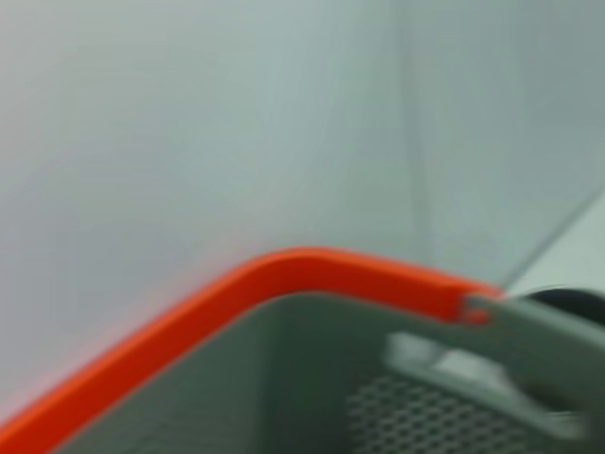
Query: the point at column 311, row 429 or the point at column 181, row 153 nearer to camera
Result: point at column 181, row 153
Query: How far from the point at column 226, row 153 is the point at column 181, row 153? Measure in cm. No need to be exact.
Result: 3
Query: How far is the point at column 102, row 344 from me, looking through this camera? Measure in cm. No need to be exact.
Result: 42
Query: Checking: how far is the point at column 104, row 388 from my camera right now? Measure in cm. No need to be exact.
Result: 42
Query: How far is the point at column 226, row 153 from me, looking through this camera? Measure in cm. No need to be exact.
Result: 45
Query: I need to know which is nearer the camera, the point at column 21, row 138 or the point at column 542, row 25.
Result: point at column 21, row 138
